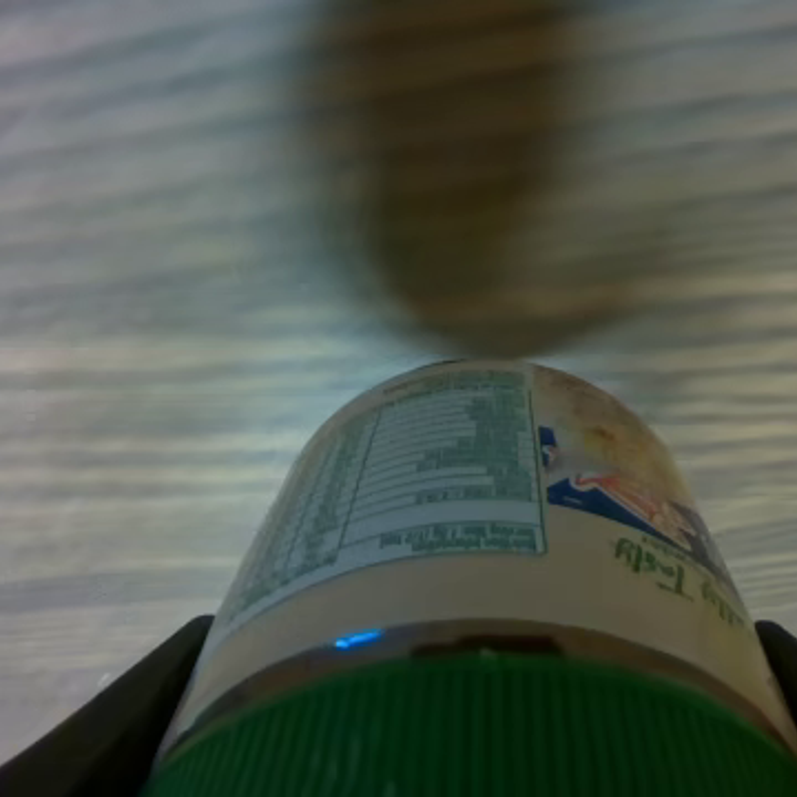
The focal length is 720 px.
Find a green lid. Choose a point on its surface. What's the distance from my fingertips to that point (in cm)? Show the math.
Where the fingertips would meet: at (505, 659), depth ≈ 9.5 cm
Green lid: at (481, 722), depth ≈ 5.7 cm
Ahead = object depth - fingertip depth = 5.7 - 9.5 = -3.8 cm
Right of the fingertips ≈ -0.2 cm
Down from the fingertips ≈ -0.9 cm
Total distance = √(ahead² + right² + down²) = √((-3.8)² + (-0.2)² + (-0.9)²) = 3.9 cm
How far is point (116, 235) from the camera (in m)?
0.135
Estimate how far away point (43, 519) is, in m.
0.175
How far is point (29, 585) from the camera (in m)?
0.188
